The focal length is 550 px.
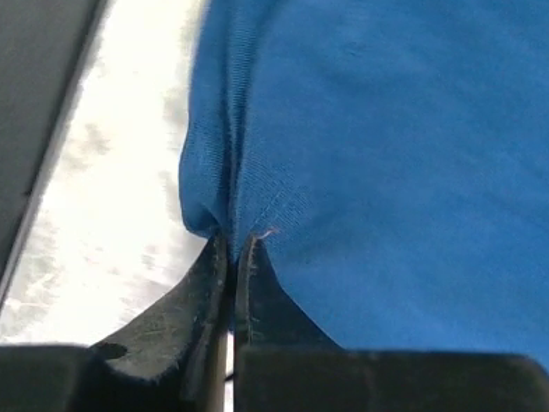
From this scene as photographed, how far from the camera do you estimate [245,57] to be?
15.6cm

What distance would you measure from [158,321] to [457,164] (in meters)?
0.119

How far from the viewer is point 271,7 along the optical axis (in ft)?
0.500

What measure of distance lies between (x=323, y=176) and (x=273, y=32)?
0.047m

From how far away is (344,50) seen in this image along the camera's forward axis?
0.158 meters

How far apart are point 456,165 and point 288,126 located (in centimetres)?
5.5

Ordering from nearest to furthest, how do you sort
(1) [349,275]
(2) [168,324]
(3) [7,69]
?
(2) [168,324]
(3) [7,69]
(1) [349,275]

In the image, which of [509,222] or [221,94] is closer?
[221,94]

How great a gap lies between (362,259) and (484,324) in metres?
0.049

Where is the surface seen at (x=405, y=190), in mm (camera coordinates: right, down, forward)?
(42, -5, 177)

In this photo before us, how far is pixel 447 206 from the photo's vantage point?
179 mm

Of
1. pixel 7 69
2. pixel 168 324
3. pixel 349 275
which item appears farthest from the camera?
pixel 349 275

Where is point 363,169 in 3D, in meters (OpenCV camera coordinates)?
(0.028, -0.012, 0.174)

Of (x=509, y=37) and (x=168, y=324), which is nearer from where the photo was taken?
(x=168, y=324)

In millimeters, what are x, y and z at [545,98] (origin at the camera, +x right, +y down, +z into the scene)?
(83, -33, 168)

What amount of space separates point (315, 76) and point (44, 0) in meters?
0.080

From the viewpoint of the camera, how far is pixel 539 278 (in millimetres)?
186

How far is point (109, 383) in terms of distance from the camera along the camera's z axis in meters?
0.040

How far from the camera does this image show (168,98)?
164 millimetres

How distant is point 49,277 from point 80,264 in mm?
12

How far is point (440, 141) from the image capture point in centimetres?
17.2

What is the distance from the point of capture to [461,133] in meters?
0.171
